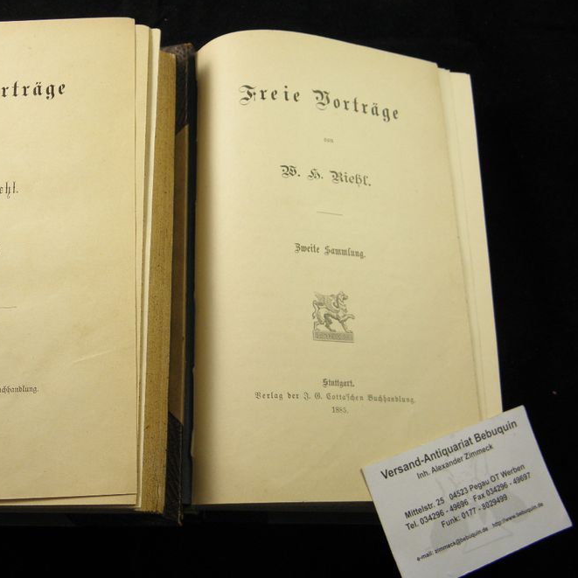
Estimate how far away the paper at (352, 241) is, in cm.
37.5
